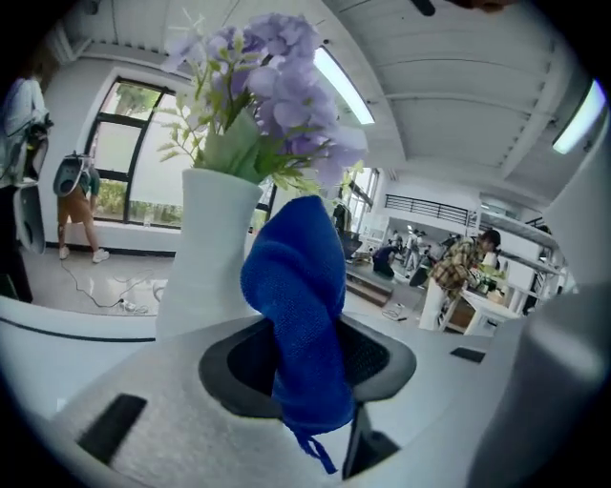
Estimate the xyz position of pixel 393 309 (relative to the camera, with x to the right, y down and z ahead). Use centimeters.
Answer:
(146.8, 112.9, 206.8)

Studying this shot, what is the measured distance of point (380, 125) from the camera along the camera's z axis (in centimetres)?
181.1

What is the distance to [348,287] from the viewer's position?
244.2cm

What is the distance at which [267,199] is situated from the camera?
9.913ft

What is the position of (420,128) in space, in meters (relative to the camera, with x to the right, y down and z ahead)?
(1.766, -1.768, 1.513)

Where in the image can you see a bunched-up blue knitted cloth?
(298, 315)

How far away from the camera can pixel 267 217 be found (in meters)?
3.119

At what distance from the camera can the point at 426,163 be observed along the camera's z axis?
6.882ft

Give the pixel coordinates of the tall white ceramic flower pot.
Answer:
(205, 253)

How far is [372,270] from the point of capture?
132.15 inches

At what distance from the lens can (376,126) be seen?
186.7 centimetres

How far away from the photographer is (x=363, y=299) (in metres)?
2.214
